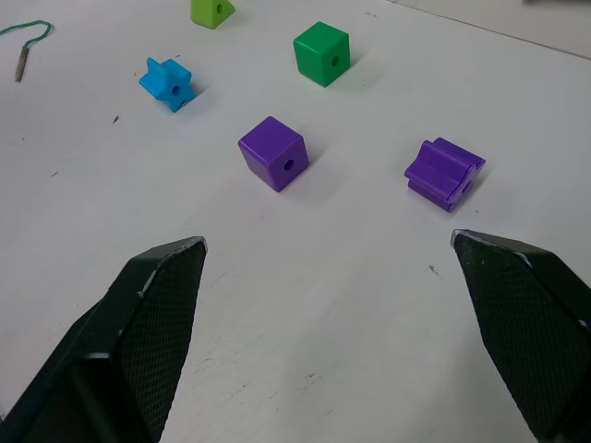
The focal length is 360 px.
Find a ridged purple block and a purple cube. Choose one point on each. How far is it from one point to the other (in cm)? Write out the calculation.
Ridged purple block: at (445, 172), depth: about 18.5 cm
Purple cube: at (272, 152), depth: about 20.2 cm
Difference in the image plane: about 9.0 cm
Depth difference = 20.2 - 18.5 = 1.7 cm
Total distance = sqrt(difference in the image plane^2 + depth difference^2) = sqrt(9.0^2 + 1.7^2) = 9.2 cm
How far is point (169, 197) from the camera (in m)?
0.228
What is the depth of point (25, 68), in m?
0.363
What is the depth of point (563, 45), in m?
0.230
